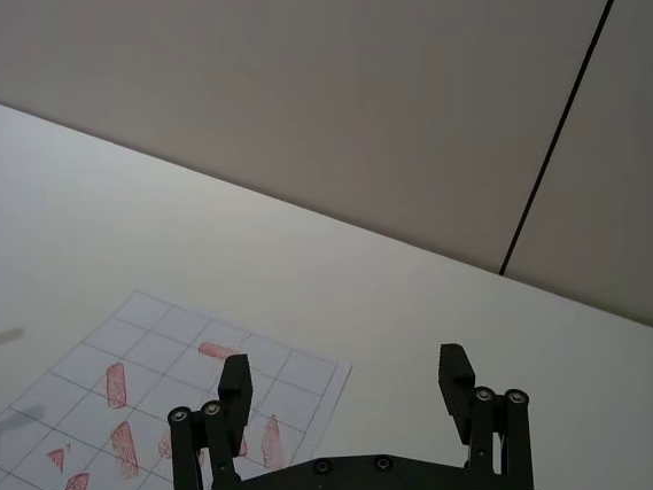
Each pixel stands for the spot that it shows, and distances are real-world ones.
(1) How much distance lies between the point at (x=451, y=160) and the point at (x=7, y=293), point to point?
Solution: 413mm.
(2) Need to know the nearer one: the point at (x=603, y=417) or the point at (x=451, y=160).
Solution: The point at (x=603, y=417).
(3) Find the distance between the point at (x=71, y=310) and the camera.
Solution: 380mm.
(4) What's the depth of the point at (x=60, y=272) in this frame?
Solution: 412mm.
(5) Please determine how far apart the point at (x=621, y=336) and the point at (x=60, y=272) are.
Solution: 516mm.
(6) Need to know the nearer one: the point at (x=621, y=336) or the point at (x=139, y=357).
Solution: The point at (x=139, y=357).
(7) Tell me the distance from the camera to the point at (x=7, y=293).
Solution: 388mm.
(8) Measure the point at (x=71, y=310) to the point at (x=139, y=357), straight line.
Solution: 81mm.
